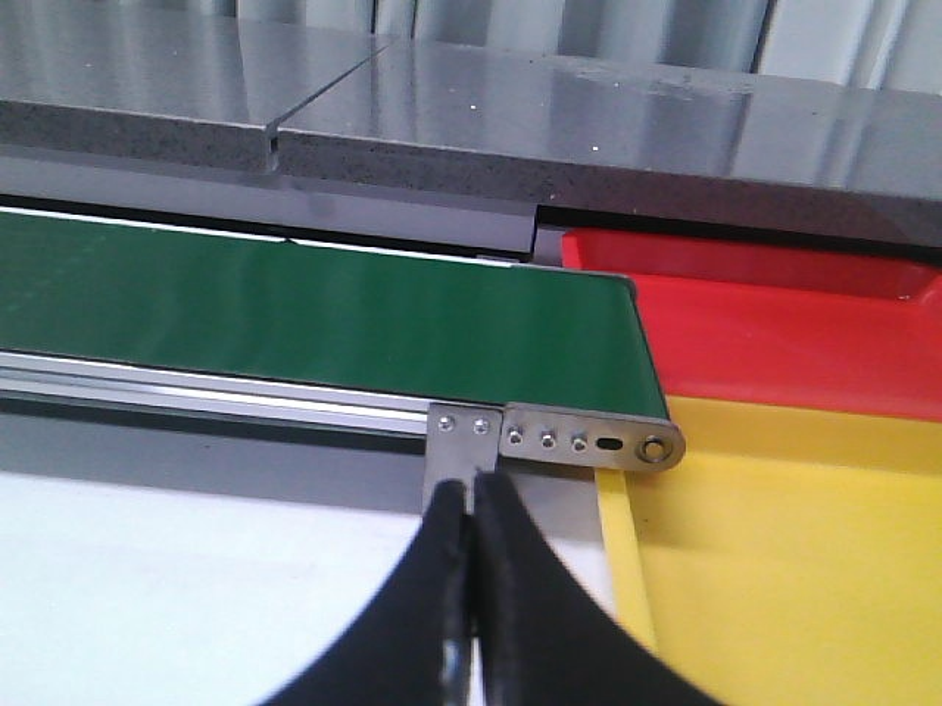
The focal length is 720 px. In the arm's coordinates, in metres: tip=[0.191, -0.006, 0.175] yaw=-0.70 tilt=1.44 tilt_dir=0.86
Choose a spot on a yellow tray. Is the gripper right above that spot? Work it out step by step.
Yellow tray: pixel (776, 562)
Going straight down, the gripper lands: below the picture
Offset right in the picture ≈ 0.152 m
Offset up in the picture ≈ 0.167 m
Picture right, in the arm's axes = (cos(yaw), sin(yaw)) = (cos(-0.70), sin(-0.70)) = (0.765, -0.644)
Picture up, in the arm's axes = (-sin(yaw), cos(yaw)) = (0.644, 0.765)
Move = offset right × picture right + offset up × picture up = 0.152 × (0.765, -0.644) + 0.167 × (0.644, 0.765) = (0.224, 0.030) m
Goal = tip + move = (0.191, -0.006) + (0.224, 0.030) = (0.415, 0.024) m
Length of the move = √(0.224² + 0.030²) = 0.226 m
Lined up (within 0.02 m)? 0.226 ≥ 0.02, so no
